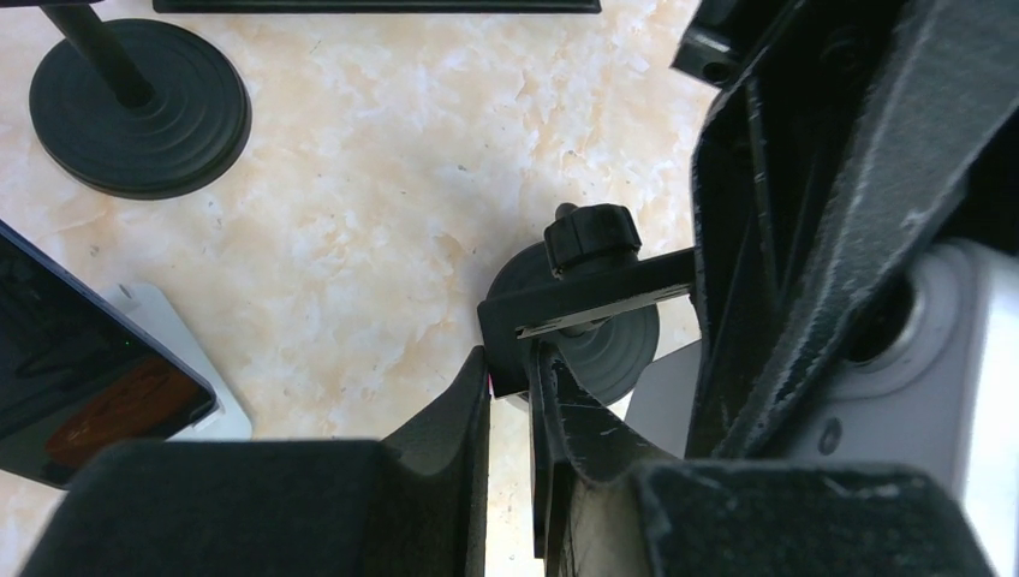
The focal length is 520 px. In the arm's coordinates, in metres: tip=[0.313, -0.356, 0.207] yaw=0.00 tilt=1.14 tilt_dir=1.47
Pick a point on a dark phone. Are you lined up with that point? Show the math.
Dark phone: at (96, 387)
Where the gripper would land if lowered straight down: (449, 395)
Error right in the picture ≈ -0.151 m
Error up in the picture ≈ -0.006 m
Picture right, in the arm's axes = (cos(yaw), sin(yaw)) = (cos(0.00), sin(0.00)) = (1.000, 0.000)
Picture up, in the arm's axes = (-sin(yaw), cos(yaw)) = (0.000, 1.000)
Move = error right × picture right + error up × picture up = -0.151 × (1.000, 0.000) + (-0.006) × (0.000, 1.000) = (-0.151, -0.006) m
New position = tip + move = (0.313, -0.356) + (-0.151, -0.006) = (0.162, -0.362) m
Distance to move = √((-0.151)² + (-0.006)²) = 0.151 m
Lined up (within 0.02 m)? 0.151 ≥ 0.02, so no
